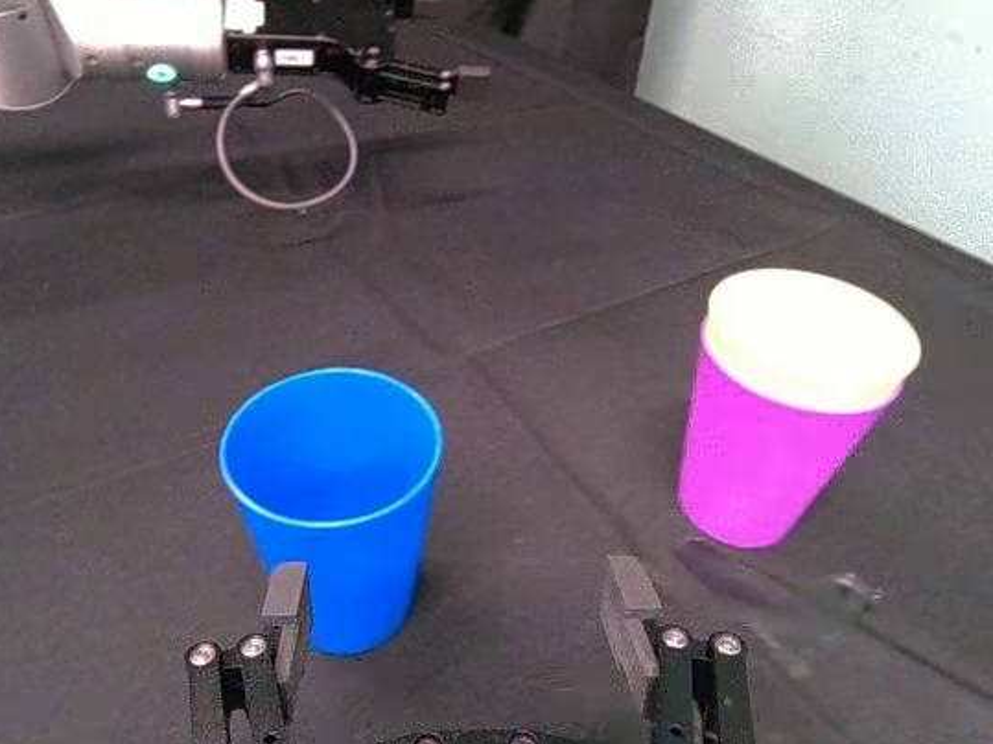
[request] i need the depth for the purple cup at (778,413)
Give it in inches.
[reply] 8.9in
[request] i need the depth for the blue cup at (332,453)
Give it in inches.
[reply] 9.9in
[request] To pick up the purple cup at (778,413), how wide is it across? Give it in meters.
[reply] 0.060m
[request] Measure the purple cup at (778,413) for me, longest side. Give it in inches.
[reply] 4.0in
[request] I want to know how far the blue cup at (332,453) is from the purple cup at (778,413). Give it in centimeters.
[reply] 14.5cm
